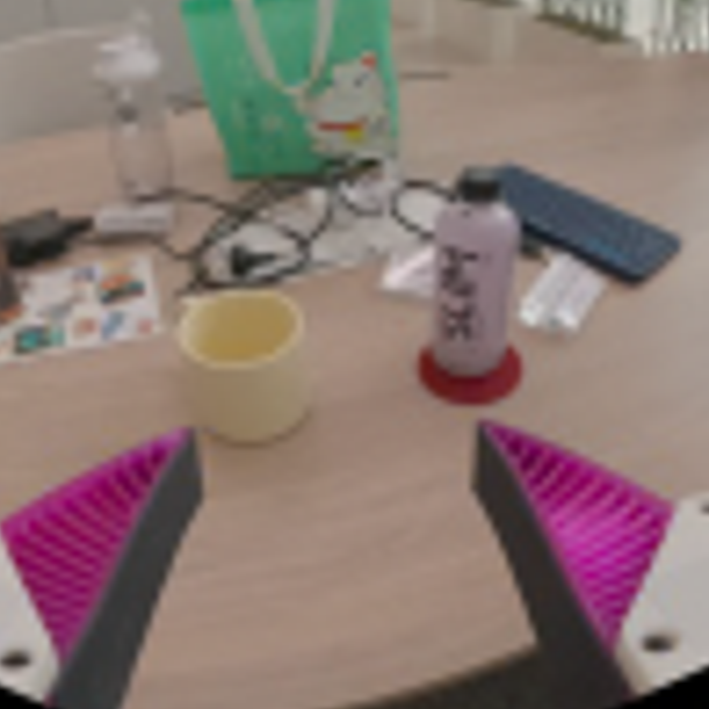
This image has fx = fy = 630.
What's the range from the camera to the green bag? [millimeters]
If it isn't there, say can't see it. 737 millimetres
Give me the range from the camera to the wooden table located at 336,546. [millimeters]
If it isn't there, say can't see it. 413 millimetres
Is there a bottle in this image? yes
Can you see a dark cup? no
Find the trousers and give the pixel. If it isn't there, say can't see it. can't see it
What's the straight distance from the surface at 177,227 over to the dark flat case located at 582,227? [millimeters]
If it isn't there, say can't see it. 482 millimetres
